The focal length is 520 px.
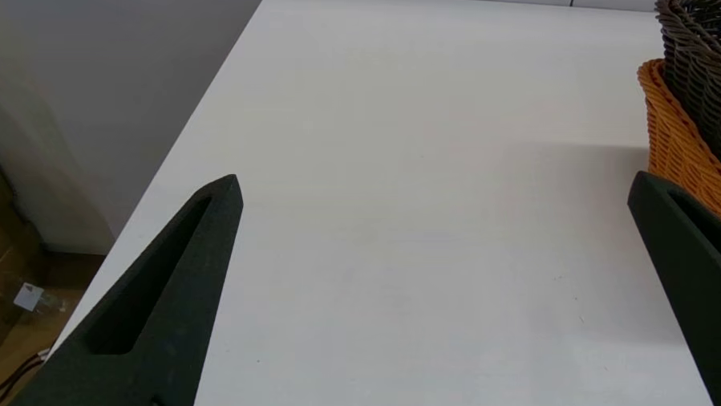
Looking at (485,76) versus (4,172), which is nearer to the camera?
(485,76)

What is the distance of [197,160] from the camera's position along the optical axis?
0.446 meters

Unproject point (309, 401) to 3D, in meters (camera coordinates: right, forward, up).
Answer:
(-0.028, 0.291, -0.111)

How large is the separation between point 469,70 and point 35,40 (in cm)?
67.1

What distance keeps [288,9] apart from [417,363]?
1.716 ft

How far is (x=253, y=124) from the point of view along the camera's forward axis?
0.486 metres

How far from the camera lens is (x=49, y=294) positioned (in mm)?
1157

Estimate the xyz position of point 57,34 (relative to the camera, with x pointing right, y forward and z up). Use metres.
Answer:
(-0.453, 0.818, 0.253)

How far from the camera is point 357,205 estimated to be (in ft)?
1.341

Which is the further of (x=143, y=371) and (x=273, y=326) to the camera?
(x=273, y=326)

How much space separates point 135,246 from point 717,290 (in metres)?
0.351

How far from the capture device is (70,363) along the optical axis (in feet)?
0.239

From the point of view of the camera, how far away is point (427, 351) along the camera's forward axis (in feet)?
1.027

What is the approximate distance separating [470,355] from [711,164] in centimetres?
20.5

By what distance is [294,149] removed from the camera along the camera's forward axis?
18.13 inches

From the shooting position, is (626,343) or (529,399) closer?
(529,399)

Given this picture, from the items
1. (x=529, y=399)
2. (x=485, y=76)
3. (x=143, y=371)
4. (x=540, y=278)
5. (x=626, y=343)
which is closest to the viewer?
(x=143, y=371)

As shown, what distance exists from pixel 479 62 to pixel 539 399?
1.335 ft

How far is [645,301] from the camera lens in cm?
33.9

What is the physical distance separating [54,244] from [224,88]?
2.823 feet

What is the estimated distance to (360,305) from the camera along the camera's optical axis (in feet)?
1.112

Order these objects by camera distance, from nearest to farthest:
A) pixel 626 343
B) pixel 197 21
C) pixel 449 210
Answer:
pixel 626 343, pixel 449 210, pixel 197 21

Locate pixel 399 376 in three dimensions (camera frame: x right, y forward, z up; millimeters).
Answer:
(23, 301, -102)
